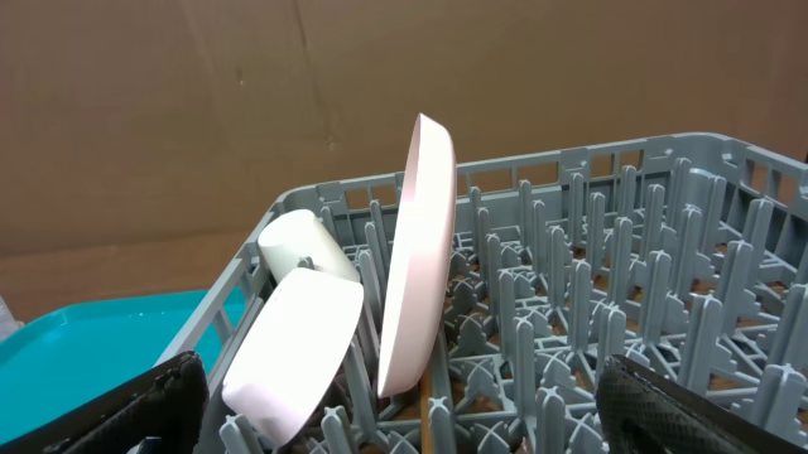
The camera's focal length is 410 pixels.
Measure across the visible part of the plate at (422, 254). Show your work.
True size ≈ 14.9 cm
Opposite edges: (403, 392), (438, 124)
Size in pixels = sqrt((438 - 403)^2 + (392 - 124)^2) = 270 px
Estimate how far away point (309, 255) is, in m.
0.358
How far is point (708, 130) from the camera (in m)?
0.544
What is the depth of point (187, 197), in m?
0.652
